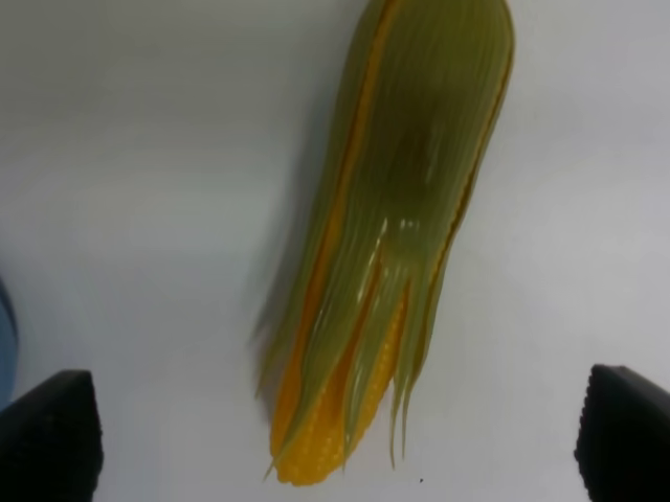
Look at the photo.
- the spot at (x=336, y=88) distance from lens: 21.7cm
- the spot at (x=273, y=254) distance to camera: 23.4cm
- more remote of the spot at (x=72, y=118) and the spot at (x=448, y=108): the spot at (x=72, y=118)
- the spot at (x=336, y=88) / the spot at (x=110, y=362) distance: 13.6cm
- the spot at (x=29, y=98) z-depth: 22.3cm
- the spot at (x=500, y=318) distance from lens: 23.8cm
